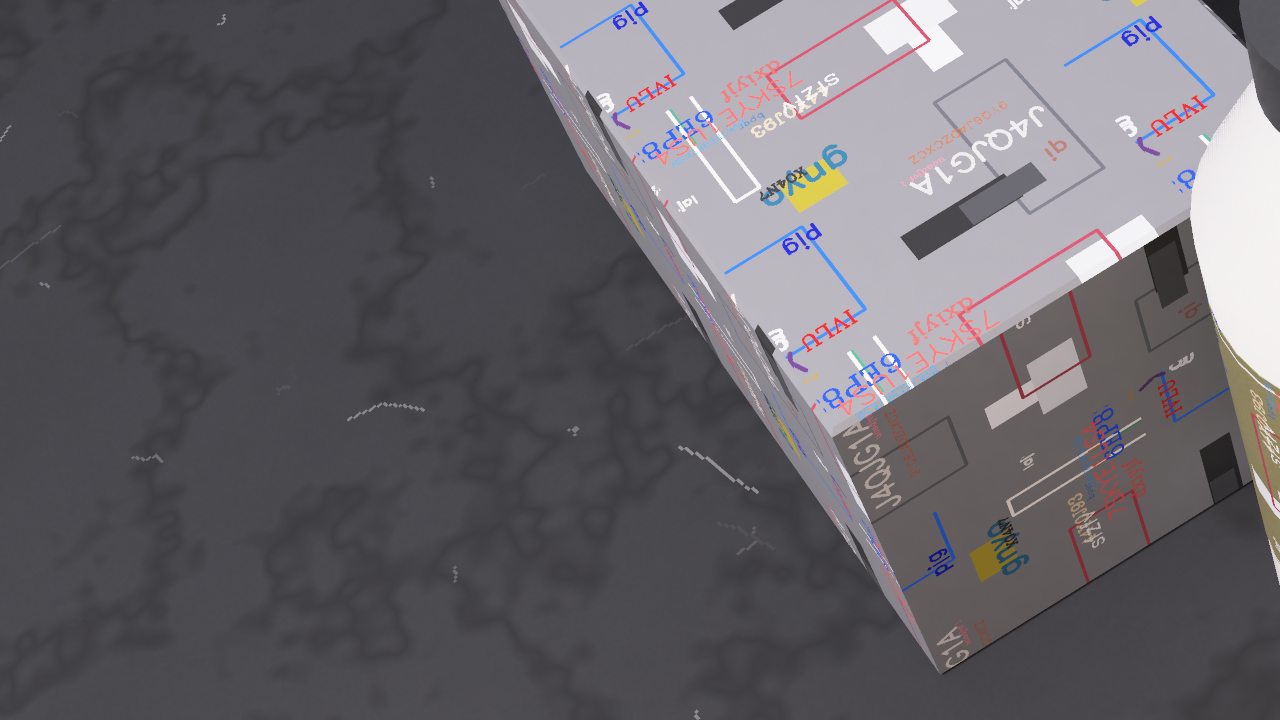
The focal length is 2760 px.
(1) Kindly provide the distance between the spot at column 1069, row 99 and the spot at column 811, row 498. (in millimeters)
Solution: 87 mm.
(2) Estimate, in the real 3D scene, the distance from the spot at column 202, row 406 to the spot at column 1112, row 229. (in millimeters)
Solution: 190 mm.
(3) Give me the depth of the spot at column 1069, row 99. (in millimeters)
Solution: 385 mm.
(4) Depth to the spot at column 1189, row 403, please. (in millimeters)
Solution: 396 mm.
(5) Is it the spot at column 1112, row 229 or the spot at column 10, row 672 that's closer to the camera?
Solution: The spot at column 1112, row 229.
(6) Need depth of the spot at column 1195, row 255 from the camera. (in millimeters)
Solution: 374 mm.
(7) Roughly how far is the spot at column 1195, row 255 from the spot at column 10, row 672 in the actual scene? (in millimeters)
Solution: 218 mm.
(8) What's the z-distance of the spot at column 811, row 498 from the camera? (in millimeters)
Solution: 441 mm.
